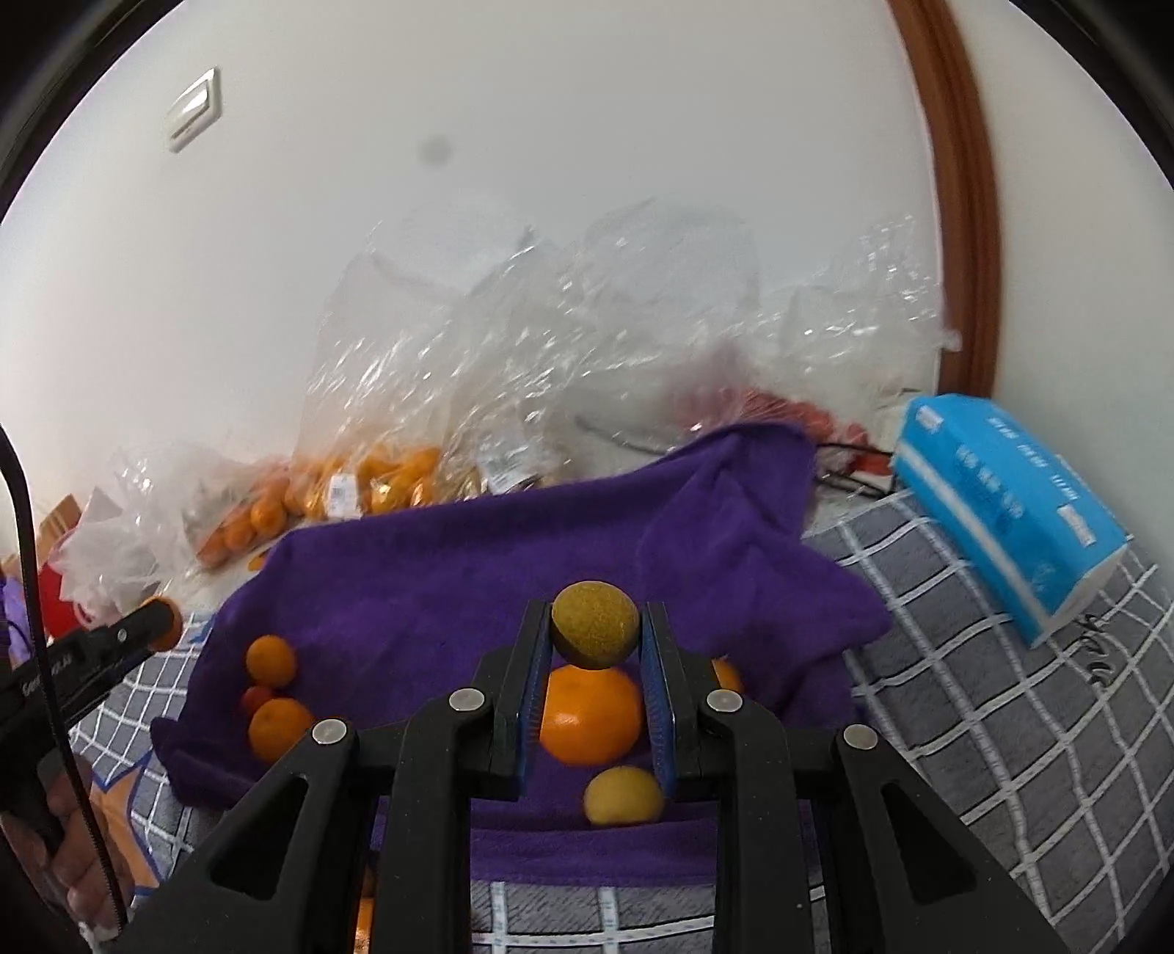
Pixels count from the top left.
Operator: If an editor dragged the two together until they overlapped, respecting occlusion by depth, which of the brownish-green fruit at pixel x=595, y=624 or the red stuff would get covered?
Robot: the red stuff
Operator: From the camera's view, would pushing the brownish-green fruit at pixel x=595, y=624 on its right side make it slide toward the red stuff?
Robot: no
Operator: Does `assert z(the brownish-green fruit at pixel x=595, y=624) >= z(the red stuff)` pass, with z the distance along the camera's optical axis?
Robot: no
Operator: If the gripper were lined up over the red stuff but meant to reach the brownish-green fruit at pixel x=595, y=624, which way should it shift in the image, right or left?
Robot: left
